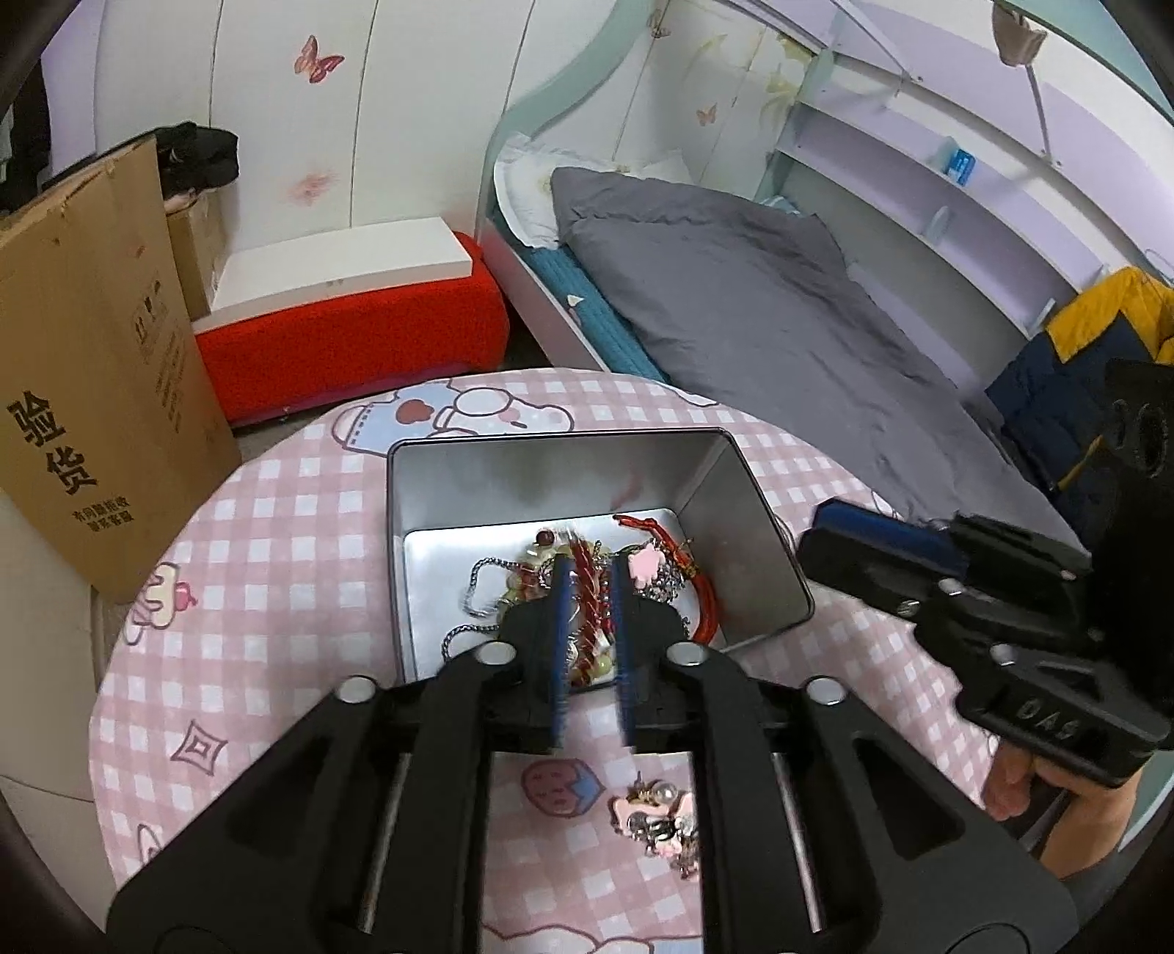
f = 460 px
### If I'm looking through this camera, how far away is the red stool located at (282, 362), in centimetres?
82.2 centimetres.

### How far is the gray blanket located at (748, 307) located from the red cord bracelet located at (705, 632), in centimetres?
83.4 centimetres.

